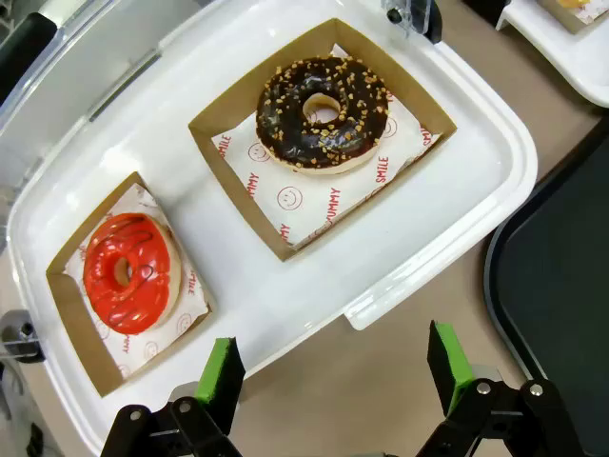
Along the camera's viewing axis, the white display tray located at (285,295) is 0.243 m out.
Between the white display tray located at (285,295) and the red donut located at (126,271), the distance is 0.130 m.
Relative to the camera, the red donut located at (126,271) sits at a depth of 0.246 m.
